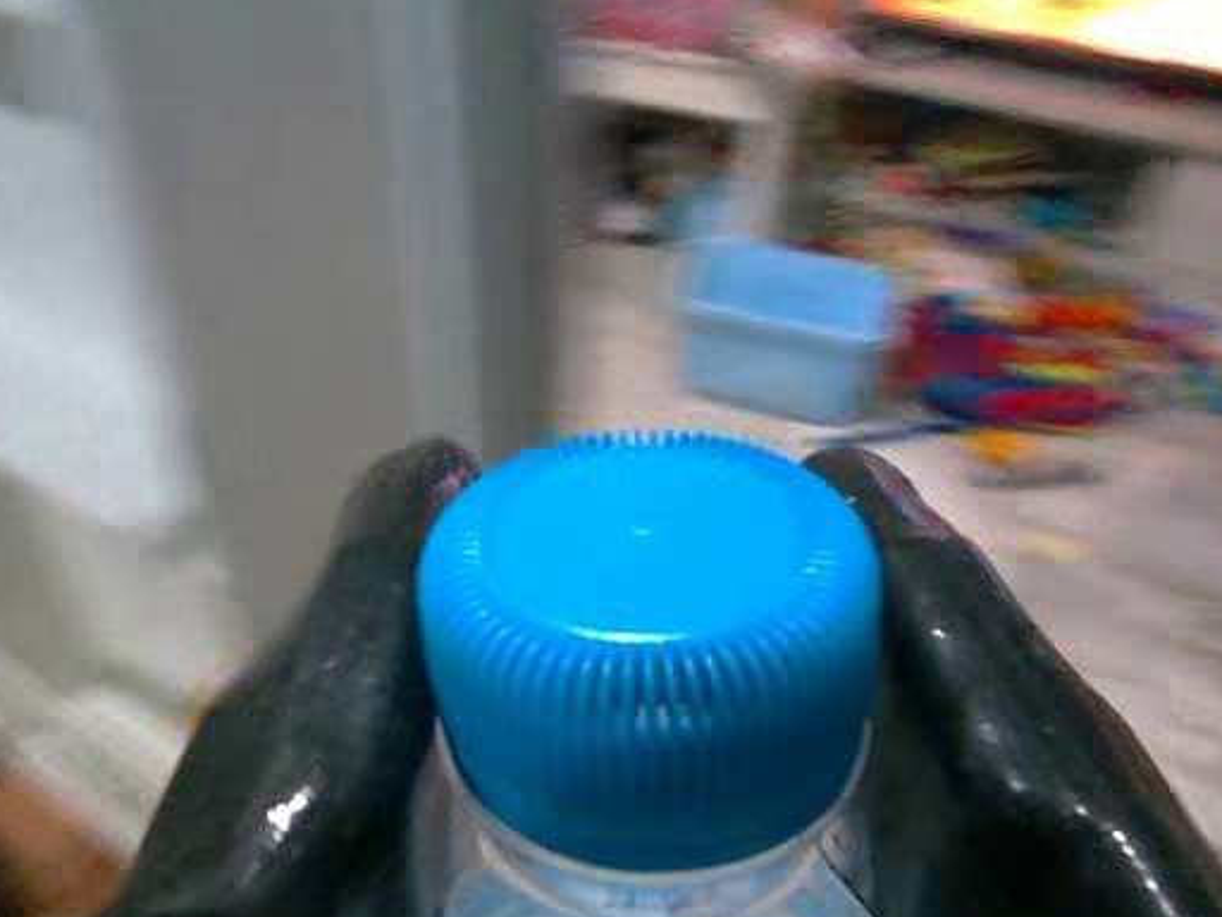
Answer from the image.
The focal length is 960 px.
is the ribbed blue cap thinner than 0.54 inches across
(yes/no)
No
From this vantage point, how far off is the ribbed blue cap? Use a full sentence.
The ribbed blue cap is at a depth of 2.4 inches.
